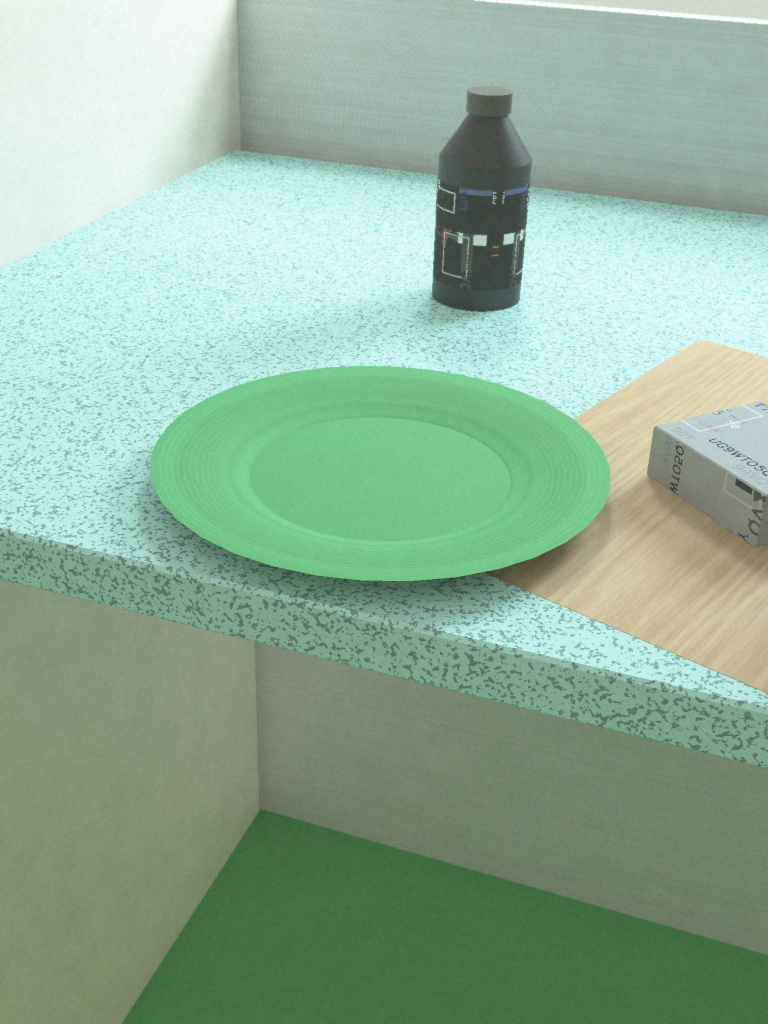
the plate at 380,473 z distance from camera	64 centimetres.
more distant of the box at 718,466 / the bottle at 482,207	The bottle.
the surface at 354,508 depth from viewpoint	61 centimetres.
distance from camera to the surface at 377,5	113 centimetres.
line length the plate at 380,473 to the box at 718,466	17 centimetres.
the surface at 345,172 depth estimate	116 centimetres.
